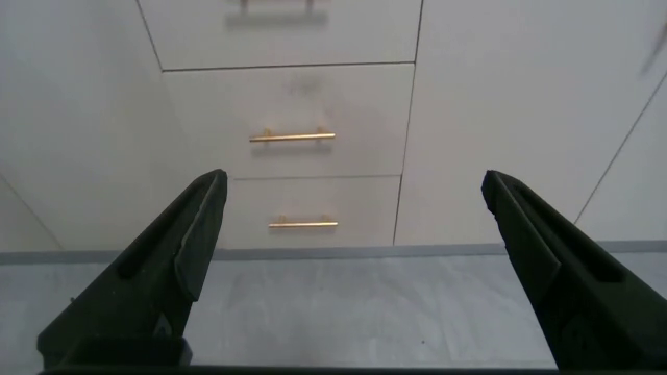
The surface at [429, 52] to the surface at [25, 227], how far? Give it in cm. Leave out the unit.

95.5

Does the camera see the surface at [2, 267] from a shorter distance than the surface at [459, 72]? (Y/N)

N.

Quick sanity check: the surface at [34, 170] more than 45 centimeters out from the camera? (Y/N)

Y.

Give me the depth of the surface at [203, 99]. Give it in cm. Leave out the unit.

55.4

How far would I have to move to get from the surface at [2, 267] to the surface at [34, 170] in a straight line? Give it in cm. Leave out the unit.

40.1

